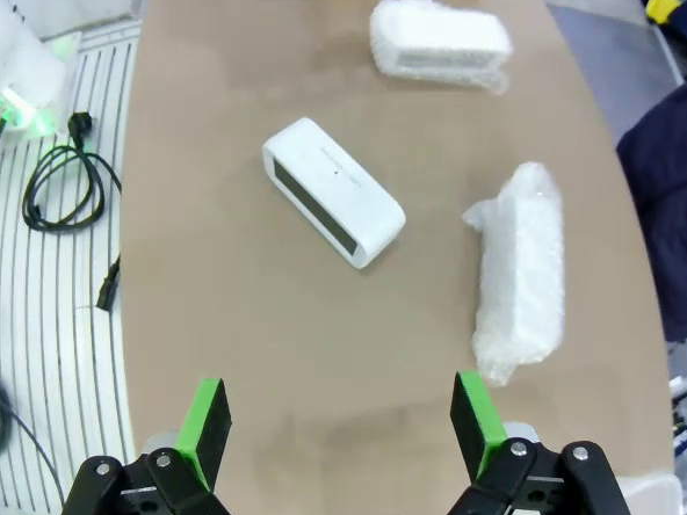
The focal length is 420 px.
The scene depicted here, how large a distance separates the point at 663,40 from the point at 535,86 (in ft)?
8.291

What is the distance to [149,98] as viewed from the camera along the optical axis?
0.438m

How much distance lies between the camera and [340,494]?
0.344m

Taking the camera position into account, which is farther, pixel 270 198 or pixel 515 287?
pixel 270 198

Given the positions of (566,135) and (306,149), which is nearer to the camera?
(306,149)

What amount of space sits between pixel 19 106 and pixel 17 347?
387 millimetres

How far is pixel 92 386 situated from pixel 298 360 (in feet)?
1.034

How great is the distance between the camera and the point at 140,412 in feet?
1.150

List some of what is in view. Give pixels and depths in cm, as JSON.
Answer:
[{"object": "floor", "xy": [66, 201], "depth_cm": 53.5}, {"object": "bare clock", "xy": [333, 205], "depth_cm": 33.9}]

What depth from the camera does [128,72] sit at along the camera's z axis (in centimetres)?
59.8

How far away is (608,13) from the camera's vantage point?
185.3cm

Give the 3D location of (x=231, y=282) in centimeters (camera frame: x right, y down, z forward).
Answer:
(-10.5, 2.3, 38.9)

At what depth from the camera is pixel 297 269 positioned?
396mm

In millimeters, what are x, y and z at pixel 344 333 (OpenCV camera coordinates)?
(1, 69, 383)

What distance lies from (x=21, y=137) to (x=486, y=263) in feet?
2.372

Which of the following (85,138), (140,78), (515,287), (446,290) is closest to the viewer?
(515,287)

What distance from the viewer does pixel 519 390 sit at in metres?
0.379

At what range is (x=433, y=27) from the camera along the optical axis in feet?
1.278
